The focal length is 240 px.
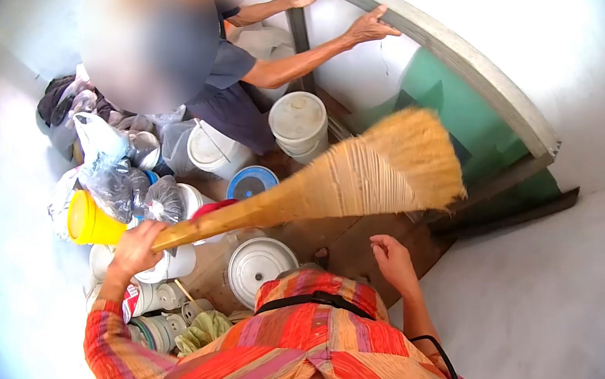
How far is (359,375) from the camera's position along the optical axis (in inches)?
7.28

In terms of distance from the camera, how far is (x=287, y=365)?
7.82 inches

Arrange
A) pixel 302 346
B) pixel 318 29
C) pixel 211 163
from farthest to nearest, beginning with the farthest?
pixel 211 163 > pixel 318 29 > pixel 302 346

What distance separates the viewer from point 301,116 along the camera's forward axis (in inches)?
46.98

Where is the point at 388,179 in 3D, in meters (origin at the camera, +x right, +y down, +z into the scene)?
(0.171, -0.020, 0.466)

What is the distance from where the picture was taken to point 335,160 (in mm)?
433

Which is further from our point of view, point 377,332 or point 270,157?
point 270,157

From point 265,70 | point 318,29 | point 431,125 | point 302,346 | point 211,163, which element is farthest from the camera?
point 211,163

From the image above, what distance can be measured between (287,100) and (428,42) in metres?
0.899

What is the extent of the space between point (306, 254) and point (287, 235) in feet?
0.533

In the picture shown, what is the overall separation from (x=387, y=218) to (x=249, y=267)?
80.3 cm

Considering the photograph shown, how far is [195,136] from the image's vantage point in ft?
4.221

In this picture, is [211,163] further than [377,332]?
Yes

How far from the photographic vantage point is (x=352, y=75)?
107.7cm

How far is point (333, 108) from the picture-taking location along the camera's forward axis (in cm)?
153.4

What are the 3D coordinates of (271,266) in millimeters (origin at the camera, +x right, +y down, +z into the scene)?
(-152, 375, 1146)

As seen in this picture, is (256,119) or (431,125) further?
(256,119)

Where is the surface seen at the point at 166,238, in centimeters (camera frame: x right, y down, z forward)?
(-26.2, 9.4, 41.0)

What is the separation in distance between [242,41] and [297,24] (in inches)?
20.15

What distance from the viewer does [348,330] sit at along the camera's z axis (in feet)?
0.895

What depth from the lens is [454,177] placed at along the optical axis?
474 mm

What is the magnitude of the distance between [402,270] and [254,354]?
1.045ft

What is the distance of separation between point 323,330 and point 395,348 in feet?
0.315
